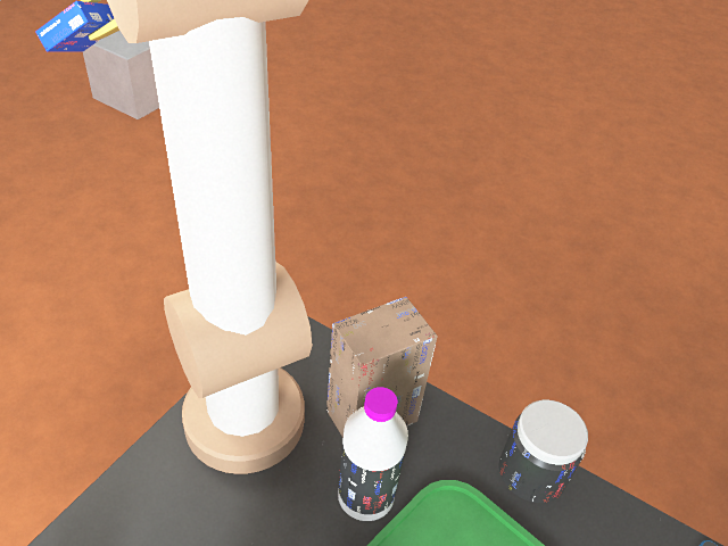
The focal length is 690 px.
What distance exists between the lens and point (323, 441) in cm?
80.2

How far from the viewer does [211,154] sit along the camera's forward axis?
506 mm

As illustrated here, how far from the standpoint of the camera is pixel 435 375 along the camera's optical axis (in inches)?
65.81

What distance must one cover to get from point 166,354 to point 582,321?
3.551 ft

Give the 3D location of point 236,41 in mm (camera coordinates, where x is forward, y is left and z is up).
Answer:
(457, 85, 154)

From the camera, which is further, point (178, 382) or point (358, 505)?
point (178, 382)

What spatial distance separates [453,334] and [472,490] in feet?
3.347

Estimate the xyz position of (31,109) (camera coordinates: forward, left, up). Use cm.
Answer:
(234.8, 113.8, 55.9)

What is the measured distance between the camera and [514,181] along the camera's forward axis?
7.440 ft

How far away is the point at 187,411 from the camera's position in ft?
2.548

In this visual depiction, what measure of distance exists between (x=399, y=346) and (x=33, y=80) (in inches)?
90.49

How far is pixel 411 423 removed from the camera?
32.52 inches

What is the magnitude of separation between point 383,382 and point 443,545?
18.1cm

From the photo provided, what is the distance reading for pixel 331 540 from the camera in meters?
0.719

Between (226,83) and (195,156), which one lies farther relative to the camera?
(195,156)

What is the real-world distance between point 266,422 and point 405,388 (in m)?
0.159

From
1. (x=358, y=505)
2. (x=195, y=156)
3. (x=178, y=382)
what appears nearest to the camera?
(x=195, y=156)

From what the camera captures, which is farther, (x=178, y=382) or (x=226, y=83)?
(x=178, y=382)

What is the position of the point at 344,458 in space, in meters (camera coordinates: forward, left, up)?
(0.685, 0.020, -0.186)

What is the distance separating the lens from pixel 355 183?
2.193 meters

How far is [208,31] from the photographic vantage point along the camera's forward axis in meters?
0.445

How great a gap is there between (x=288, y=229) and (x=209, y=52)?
1.563 meters

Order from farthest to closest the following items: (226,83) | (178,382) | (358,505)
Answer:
1. (178,382)
2. (358,505)
3. (226,83)
